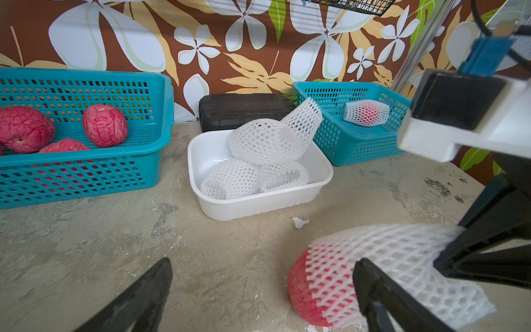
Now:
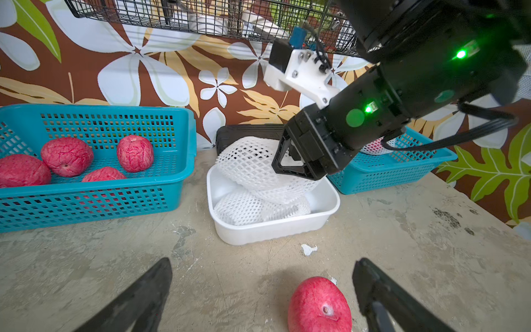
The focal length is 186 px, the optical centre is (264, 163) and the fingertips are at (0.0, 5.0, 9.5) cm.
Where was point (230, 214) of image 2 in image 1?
[222, 184]
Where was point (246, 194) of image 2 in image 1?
[239, 163]
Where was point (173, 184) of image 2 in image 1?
[147, 156]
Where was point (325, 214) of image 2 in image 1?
[318, 184]
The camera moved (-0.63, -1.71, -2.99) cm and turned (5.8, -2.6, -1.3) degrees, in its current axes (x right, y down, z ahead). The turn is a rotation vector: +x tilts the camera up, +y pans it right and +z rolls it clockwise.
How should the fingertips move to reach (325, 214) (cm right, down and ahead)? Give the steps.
Match in image 1: (318, 184)
Lens distortion: small
Corrected for the turn = (318, 184) rotated by (-5.8, 2.6, 1.3) degrees = (328, 205)
Shift in y = 205 - 214 = -9 px, too small to triangulate
Depth by eye: about 32.0 cm
Right of the camera: about 10.6 cm
Down from the camera: about 8.0 cm
Offset = (right, down, depth) - fingertips = (10.6, 8.0, 32.0) - (0.0, 5.0, 9.5) = (10.6, 3.0, 22.5) cm
Would closing now pinch that exact spot? no
